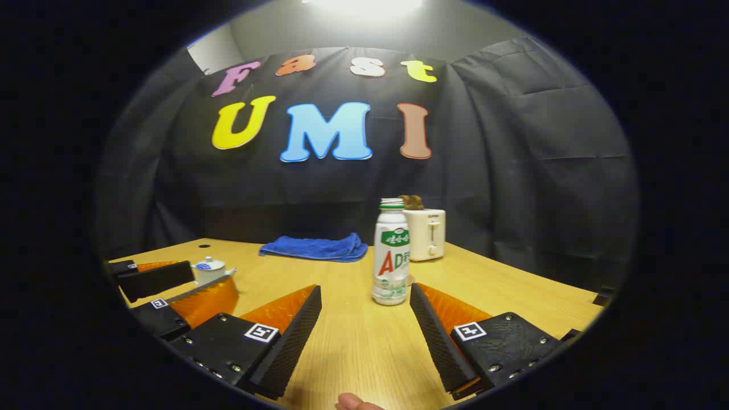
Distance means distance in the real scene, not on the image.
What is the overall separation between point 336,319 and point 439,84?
1.175 m

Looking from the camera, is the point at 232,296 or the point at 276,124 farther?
the point at 276,124

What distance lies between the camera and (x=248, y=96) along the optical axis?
1.854 feet

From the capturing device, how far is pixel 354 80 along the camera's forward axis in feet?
2.108

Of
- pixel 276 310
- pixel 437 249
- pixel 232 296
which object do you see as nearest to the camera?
pixel 276 310

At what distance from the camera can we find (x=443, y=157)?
2.398ft

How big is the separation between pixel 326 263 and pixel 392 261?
11.19 inches

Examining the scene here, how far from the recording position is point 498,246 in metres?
0.624

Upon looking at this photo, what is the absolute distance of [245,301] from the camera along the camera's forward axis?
0.226 m

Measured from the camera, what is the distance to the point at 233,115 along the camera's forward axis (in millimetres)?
550

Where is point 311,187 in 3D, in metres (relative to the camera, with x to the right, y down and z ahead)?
(-0.200, -0.090, 0.638)

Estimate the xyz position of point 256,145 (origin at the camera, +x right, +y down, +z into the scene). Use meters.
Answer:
(-0.441, -0.291, 0.592)

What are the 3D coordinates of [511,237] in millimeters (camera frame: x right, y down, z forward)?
(594, 128, 562)

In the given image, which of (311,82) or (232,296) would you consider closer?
(232,296)

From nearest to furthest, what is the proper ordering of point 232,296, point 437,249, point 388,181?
1. point 232,296
2. point 437,249
3. point 388,181

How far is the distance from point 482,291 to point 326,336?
294mm

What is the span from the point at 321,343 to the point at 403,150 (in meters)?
0.731

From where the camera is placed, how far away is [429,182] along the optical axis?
2.370 ft

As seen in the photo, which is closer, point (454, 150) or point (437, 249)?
point (437, 249)

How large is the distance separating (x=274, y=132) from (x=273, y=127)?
0.098ft

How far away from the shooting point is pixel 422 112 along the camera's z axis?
70.4 centimetres

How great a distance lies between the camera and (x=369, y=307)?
26.0 cm

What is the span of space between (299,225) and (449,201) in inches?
24.76
